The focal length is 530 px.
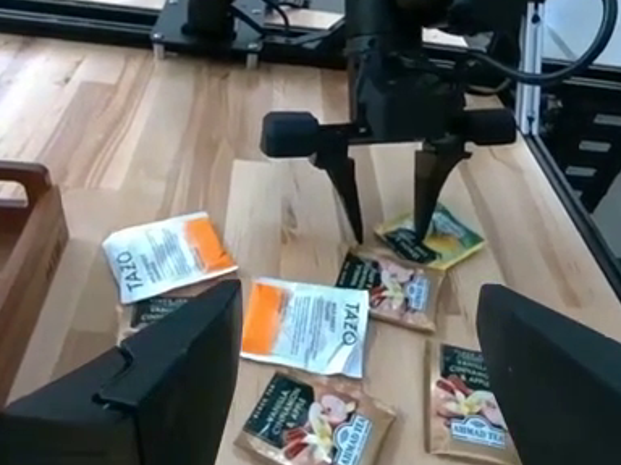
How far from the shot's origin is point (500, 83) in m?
0.647

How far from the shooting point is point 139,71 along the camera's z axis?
1.875ft

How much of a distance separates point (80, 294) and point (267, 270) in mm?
127

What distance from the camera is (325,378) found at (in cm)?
32.5

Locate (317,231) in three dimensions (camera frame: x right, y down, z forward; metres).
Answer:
(0.006, -0.001, 0.424)

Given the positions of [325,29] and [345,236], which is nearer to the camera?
[345,236]

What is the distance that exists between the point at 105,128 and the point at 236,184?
14.3 cm

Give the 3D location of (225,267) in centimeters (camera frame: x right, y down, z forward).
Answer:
(-6.1, 2.5, 37.8)

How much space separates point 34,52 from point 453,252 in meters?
0.494

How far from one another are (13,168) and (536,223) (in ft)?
1.370

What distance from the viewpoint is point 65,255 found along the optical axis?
373 millimetres

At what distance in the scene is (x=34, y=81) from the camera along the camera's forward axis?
20.87 inches

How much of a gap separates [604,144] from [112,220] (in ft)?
2.127

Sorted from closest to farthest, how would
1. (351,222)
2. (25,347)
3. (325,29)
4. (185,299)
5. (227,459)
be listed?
(227,459) < (25,347) < (185,299) < (351,222) < (325,29)

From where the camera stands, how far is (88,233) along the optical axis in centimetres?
39.1

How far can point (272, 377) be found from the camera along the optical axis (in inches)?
12.70

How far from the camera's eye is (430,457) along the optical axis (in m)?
0.299

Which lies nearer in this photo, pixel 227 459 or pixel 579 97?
pixel 227 459

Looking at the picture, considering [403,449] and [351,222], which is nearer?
[403,449]

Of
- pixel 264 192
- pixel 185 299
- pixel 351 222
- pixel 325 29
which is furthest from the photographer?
pixel 325 29

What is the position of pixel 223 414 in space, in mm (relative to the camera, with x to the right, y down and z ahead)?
(-15, 32, 93)

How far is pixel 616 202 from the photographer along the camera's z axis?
198.1cm

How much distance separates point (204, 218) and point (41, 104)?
230mm
